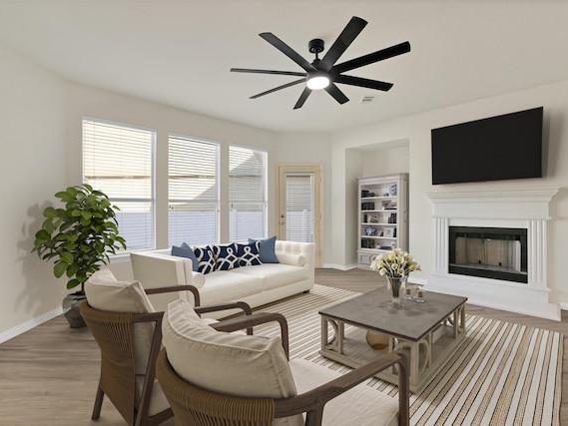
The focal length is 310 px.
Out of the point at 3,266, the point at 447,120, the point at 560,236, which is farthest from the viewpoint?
the point at 447,120

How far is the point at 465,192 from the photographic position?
14.6 feet

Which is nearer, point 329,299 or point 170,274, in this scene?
point 170,274

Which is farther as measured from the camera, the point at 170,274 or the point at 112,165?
the point at 112,165

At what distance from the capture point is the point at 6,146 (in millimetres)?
3036

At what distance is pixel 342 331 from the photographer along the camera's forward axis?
251cm

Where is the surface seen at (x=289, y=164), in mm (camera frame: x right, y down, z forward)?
(128, -1013, 6386)

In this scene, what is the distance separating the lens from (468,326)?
3.24m

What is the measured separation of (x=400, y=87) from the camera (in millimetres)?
3962

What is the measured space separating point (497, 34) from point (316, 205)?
417 centimetres

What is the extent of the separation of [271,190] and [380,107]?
259 cm

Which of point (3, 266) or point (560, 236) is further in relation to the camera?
point (560, 236)

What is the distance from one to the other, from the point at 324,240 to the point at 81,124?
4597 mm

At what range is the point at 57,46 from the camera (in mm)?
3004

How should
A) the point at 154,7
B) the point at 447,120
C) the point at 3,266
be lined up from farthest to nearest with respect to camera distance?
the point at 447,120 > the point at 3,266 > the point at 154,7

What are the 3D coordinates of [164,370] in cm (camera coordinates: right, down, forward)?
(-38, 50, 98)

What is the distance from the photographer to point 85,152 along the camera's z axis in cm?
404

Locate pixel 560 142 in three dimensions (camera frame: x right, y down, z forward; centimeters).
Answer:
(344, -88, 381)

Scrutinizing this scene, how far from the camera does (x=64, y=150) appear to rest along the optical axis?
382 centimetres

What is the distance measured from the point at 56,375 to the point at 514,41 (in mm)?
4814

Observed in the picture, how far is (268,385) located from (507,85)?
4.67 metres

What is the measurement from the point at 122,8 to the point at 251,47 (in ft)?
3.62

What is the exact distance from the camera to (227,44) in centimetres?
294
